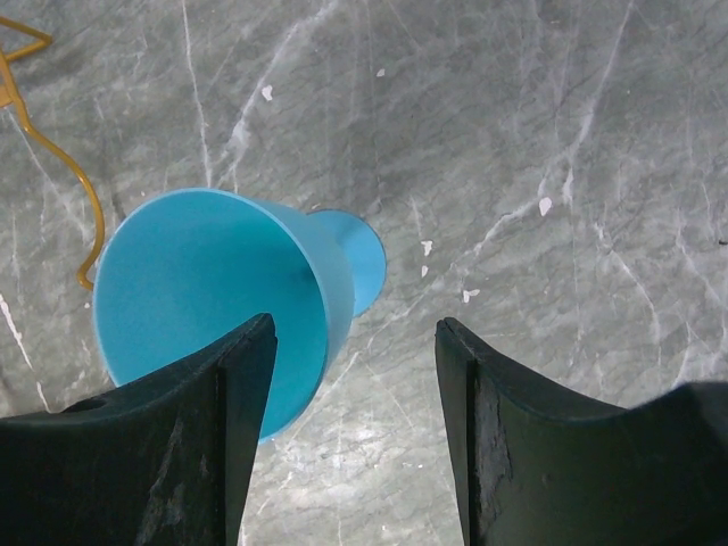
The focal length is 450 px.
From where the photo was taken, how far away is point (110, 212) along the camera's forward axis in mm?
323

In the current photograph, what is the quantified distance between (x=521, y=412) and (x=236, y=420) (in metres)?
0.07

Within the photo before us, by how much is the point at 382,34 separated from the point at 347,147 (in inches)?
2.88

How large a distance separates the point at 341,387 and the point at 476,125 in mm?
196

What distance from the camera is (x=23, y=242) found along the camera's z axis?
1.104ft

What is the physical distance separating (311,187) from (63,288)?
0.21m

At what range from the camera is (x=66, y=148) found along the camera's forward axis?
32.2 centimetres

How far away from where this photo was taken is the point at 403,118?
0.29 metres

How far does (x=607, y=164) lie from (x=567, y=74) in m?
0.06

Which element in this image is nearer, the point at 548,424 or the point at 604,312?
the point at 548,424

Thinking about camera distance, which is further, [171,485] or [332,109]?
[332,109]

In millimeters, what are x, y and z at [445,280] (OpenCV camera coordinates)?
(48, 7, 294)

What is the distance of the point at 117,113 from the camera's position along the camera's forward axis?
31.3cm

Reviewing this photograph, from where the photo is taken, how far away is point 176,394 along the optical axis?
0.08 metres

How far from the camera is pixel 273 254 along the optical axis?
0.23m

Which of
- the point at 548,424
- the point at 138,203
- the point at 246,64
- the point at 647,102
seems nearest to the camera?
the point at 548,424

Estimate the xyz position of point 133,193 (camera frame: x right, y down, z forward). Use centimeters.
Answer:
(-17.1, -5.4, 31.9)

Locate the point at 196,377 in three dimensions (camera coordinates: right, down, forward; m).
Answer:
(-0.034, 0.021, 0.086)

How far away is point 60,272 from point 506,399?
365 mm

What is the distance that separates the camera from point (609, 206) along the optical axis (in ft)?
0.90

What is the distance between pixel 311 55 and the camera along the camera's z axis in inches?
11.39

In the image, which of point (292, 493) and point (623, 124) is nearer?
point (623, 124)

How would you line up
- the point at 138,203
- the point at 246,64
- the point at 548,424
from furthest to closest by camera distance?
the point at 138,203
the point at 246,64
the point at 548,424
